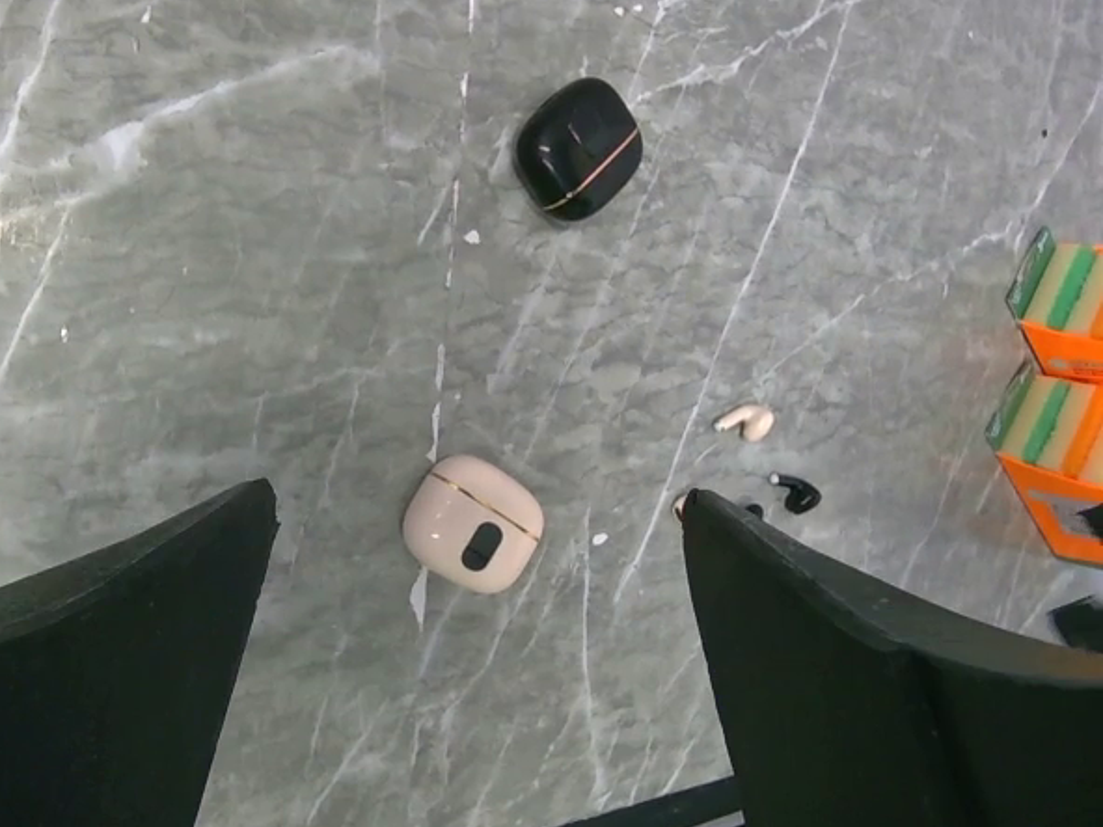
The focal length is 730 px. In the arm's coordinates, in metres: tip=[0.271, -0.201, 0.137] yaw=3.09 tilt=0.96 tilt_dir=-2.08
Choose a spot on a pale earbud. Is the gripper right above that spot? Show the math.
Pale earbud: pixel (757, 420)
Where the gripper would land: (297, 447)
Error right in the picture ≈ 0.220 m
Error up in the picture ≈ 0.006 m
Picture right, in the arm's axes = (cos(yaw), sin(yaw)) = (cos(3.09), sin(3.09)) = (-0.999, 0.052)
Picture up, in the arm's axes = (-sin(yaw), cos(yaw)) = (-0.052, -0.999)
Move = error right · picture right + error up · picture up = 0.220 · (-0.999, 0.052) + 0.006 · (-0.052, -0.999) = (-0.220, 0.005) m
New position = tip + move = (0.271, -0.201) + (-0.220, 0.005) = (0.051, -0.196) m
Distance to move = √((-0.220)² + 0.005²) = 0.220 m
Lined up (within 0.02 m)? 0.220 ≥ 0.02, so no
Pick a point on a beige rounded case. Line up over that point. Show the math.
Beige rounded case: pixel (472, 522)
Where the gripper would land: (297, 447)
Error right in the picture ≈ 0.056 m
Error up in the picture ≈ -0.027 m
Picture right, in the arm's axes = (cos(yaw), sin(yaw)) = (cos(3.09), sin(3.09)) = (-0.999, 0.052)
Picture up, in the arm's axes = (-sin(yaw), cos(yaw)) = (-0.052, -0.999)
Move = error right · picture right + error up · picture up = 0.056 · (-0.999, 0.052) + (-0.027) · (-0.052, -0.999) = (-0.055, 0.030) m
New position = tip + move = (0.271, -0.201) + (-0.055, 0.030) = (0.216, -0.171) m
Distance to move = √((-0.055)² + 0.030²) = 0.063 m
Lined up to begin with (within 0.02 m)? 0.063 ≥ 0.02, so no
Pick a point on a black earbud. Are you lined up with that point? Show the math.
Black earbud: pixel (802, 496)
Where the gripper would land: (297, 447)
Error right in the picture ≈ 0.261 m
Error up in the picture ≈ -0.035 m
Picture right, in the arm's axes = (cos(yaw), sin(yaw)) = (cos(3.09), sin(3.09)) = (-0.999, 0.052)
Picture up, in the arm's axes = (-sin(yaw), cos(yaw)) = (-0.052, -0.999)
Move = error right · picture right + error up · picture up = 0.261 · (-0.999, 0.052) + (-0.035) · (-0.052, -0.999) = (-0.259, 0.049) m
New position = tip + move = (0.271, -0.201) + (-0.259, 0.049) = (0.012, -0.152) m
Distance to move = √((-0.259)² + 0.049²) = 0.264 m
Lined up (within 0.02 m)? 0.264 ≥ 0.02, so no
